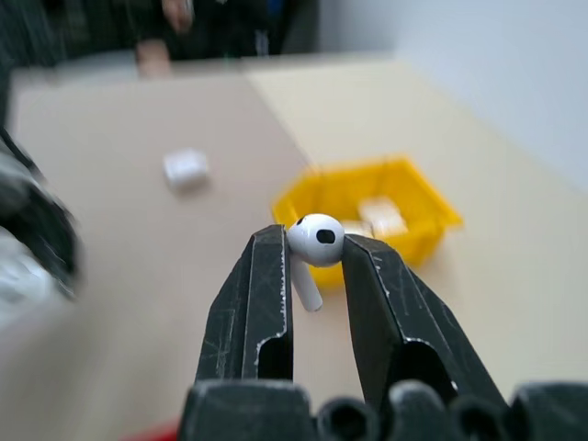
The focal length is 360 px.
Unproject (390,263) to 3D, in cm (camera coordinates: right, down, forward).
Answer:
(2.0, 0.9, 7.3)

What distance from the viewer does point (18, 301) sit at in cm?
15.6

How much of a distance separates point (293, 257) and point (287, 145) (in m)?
0.472

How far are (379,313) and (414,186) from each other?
397 mm

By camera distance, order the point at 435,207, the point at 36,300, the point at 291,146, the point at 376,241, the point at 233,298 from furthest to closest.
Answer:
the point at 291,146 > the point at 435,207 > the point at 36,300 > the point at 376,241 > the point at 233,298

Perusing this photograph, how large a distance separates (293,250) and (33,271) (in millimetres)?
129

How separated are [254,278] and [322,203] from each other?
36.6 cm

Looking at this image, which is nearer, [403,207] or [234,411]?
[234,411]

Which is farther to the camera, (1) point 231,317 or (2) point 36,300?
(2) point 36,300

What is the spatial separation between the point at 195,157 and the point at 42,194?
0.923 ft

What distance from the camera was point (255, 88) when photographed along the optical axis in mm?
695

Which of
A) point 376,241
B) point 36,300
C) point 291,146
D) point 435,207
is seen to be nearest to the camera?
point 376,241

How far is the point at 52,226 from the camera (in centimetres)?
19.2

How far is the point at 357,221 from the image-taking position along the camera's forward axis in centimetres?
45.2

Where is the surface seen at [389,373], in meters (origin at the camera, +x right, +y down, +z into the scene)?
(0.017, 0.026, 0.061)

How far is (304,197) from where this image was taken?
1.360 ft

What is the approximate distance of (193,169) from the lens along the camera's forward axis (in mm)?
462

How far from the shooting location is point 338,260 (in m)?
0.099

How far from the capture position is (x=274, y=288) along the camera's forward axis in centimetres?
6.6

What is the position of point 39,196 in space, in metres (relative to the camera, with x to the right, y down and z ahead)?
(-0.139, -0.013, 0.201)

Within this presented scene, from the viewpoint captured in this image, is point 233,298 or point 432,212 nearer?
point 233,298

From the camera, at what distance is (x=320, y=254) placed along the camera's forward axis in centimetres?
9.4

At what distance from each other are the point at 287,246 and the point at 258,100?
24.45 inches
